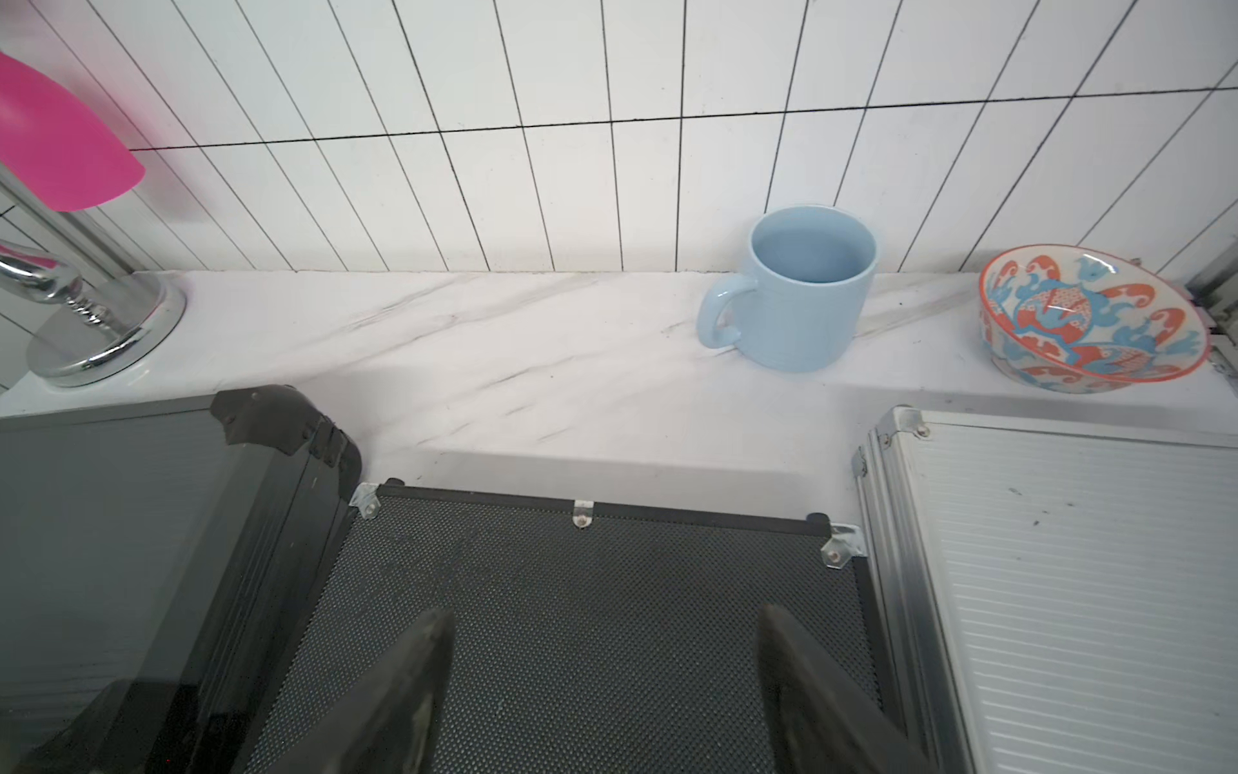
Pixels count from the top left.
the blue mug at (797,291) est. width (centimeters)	9.1
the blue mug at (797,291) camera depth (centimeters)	30.5
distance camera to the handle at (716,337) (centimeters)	35.8
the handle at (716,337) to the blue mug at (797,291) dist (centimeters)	7.3
